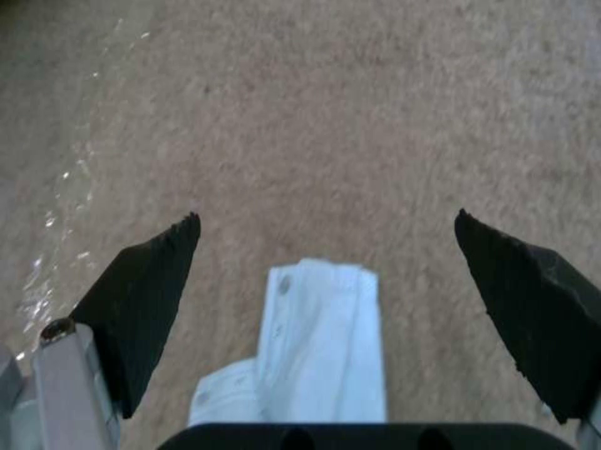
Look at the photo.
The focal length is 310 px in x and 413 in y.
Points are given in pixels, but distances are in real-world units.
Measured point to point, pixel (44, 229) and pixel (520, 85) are 27.0 centimetres apart.
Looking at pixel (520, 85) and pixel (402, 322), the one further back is pixel (520, 85).
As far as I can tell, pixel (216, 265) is 15.4 centimetres from the camera.
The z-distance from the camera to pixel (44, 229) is 17.5 centimetres.
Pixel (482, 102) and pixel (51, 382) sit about 19.0 centimetres from each other.
